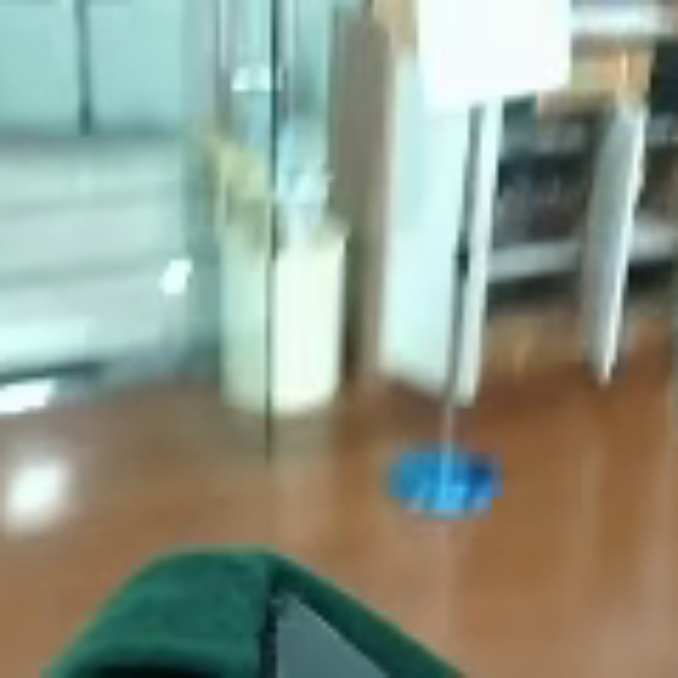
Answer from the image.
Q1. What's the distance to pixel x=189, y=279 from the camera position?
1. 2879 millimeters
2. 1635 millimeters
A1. 1

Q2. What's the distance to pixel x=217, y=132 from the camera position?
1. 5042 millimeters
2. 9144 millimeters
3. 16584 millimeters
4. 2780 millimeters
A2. 4

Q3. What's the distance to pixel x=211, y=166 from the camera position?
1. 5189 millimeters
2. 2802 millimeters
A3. 2

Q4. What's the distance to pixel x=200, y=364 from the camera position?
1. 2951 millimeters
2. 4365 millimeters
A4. 1

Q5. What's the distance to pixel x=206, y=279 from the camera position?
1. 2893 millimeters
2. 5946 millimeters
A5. 1

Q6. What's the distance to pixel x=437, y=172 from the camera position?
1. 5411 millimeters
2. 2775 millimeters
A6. 2

